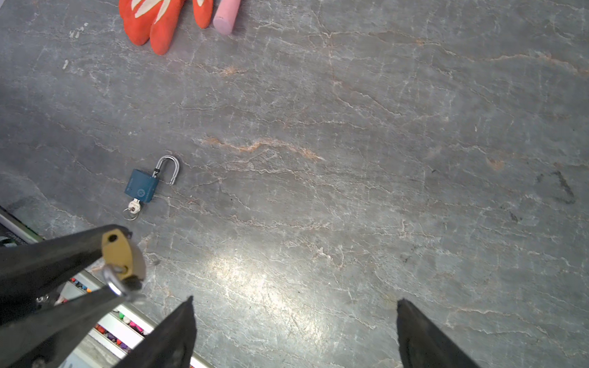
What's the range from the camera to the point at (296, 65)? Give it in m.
Approximately 0.334 metres.
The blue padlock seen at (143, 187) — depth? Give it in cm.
It's 32.9 centimetres away.
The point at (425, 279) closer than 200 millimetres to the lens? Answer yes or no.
no
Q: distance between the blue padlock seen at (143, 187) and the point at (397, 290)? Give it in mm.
Close to 367 millimetres.
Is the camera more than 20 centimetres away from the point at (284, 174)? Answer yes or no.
yes
